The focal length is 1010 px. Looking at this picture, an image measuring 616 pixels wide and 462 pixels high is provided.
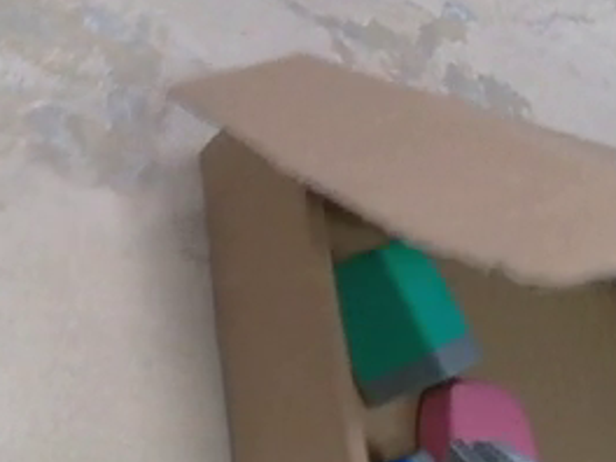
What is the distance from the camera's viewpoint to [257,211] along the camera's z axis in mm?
325

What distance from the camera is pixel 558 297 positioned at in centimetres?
46.1

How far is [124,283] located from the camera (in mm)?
325

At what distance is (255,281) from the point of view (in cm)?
32.4

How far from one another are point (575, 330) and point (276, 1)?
0.197 m

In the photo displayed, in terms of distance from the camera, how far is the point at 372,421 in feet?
1.177

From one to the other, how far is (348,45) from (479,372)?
0.152 metres

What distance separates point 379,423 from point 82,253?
12.3 cm

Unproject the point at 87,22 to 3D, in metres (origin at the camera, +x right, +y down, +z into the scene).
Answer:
(-0.080, -0.075, 0.361)

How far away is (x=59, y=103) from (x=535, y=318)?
0.746 ft

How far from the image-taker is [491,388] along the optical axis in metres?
0.377

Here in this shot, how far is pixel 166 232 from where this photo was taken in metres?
0.344

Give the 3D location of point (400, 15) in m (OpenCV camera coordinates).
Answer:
(0.041, -0.100, 0.478)

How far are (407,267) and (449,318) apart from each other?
23mm

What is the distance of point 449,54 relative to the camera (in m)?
0.489

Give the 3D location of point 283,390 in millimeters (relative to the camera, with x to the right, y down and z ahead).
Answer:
(-8, 49, 304)

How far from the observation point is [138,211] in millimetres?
340
